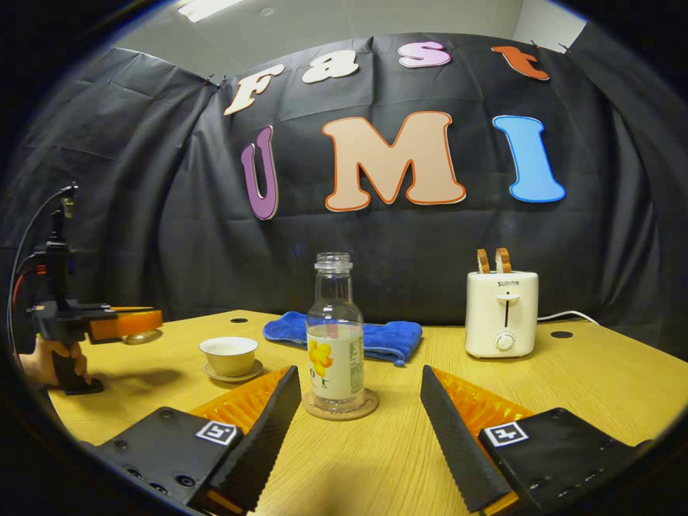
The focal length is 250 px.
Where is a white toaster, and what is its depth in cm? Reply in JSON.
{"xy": [500, 320], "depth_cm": 36.5}
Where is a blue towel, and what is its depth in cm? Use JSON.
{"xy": [392, 339], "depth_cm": 45.0}
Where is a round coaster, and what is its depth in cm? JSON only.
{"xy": [371, 399], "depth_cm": 28.3}
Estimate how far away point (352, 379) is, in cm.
25.2
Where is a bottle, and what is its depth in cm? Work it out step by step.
Location: (333, 313)
Opposite edges: (306, 332), (362, 331)
Size in pixels = √((362 − 306)² + (332 − 331)²) = 56 px
Actual size ≈ 5.9 cm
Distance from the camera = focal length × actual size / size in pixels = 250 × 5.9 / 56 = 26.3 cm
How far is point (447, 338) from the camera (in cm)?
54.4
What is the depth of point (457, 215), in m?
0.59
